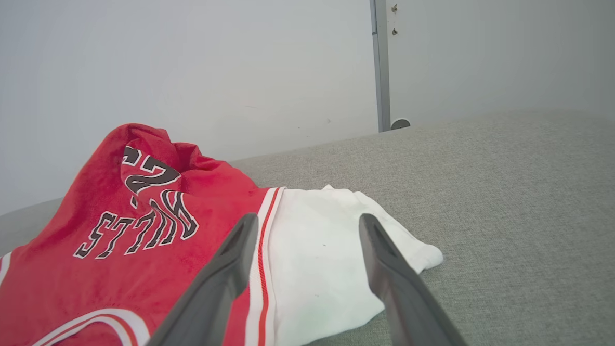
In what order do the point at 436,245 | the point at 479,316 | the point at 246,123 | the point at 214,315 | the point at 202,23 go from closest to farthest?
the point at 214,315 → the point at 479,316 → the point at 436,245 → the point at 202,23 → the point at 246,123

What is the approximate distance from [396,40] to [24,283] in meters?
0.652

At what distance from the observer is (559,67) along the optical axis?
52.7cm

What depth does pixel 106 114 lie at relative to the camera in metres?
0.545

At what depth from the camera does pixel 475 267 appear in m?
0.171

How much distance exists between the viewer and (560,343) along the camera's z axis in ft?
0.424

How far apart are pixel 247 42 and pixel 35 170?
66.2 centimetres

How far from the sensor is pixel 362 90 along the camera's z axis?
0.510 m

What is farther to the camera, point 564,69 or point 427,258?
point 564,69

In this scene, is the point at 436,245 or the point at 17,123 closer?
the point at 436,245

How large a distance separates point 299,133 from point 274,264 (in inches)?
15.77

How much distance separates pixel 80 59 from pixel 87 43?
0.038 m

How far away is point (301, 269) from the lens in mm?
186

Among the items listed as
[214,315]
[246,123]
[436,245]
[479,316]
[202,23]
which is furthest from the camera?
[246,123]

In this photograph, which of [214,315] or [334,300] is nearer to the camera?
[214,315]

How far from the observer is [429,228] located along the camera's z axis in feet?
0.665

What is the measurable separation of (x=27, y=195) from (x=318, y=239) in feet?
3.045

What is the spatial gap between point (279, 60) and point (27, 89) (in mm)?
546

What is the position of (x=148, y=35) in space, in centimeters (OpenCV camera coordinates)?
(-29.0, -25.2, 46.1)

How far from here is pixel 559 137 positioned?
27.1 centimetres

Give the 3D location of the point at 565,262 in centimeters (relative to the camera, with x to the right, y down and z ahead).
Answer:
(16.9, 5.8, 16.2)

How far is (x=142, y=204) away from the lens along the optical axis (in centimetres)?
28.6

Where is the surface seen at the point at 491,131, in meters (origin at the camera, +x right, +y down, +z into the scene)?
(0.221, -0.050, 0.308)
